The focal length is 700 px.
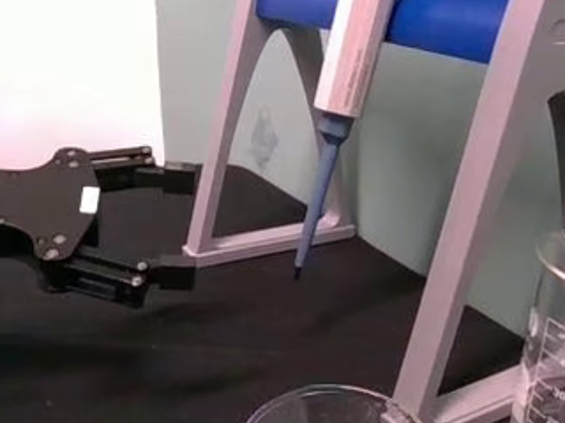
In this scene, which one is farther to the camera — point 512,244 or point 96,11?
point 96,11

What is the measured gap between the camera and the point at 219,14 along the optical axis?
0.875 meters

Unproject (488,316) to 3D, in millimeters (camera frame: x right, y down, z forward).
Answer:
(158, 81, 521)

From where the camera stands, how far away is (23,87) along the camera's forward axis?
104.3cm

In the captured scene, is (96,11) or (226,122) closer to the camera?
(226,122)

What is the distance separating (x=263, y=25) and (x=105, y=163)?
20.6 cm

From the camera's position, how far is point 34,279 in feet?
1.863

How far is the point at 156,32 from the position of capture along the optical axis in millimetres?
1078

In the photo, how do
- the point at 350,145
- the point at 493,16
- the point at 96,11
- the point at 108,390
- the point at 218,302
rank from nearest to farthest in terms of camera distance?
the point at 493,16
the point at 108,390
the point at 218,302
the point at 350,145
the point at 96,11

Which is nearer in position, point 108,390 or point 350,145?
point 108,390

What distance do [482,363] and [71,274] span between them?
27.3 centimetres

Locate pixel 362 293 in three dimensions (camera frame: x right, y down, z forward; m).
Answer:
(0.065, 0.066, 0.555)

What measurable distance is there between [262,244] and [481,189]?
31.2cm

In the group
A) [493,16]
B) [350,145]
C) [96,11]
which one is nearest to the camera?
[493,16]

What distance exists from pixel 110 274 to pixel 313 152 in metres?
0.415

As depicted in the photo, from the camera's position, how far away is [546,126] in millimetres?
447

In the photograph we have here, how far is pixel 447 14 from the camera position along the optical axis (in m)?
0.372

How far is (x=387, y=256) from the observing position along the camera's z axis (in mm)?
628

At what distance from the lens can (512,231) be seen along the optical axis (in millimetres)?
490

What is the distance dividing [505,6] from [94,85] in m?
0.837

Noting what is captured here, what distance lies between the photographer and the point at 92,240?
0.367 metres

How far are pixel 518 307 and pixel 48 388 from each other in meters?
0.324

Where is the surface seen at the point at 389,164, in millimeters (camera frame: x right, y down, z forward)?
(95, -41, 616)
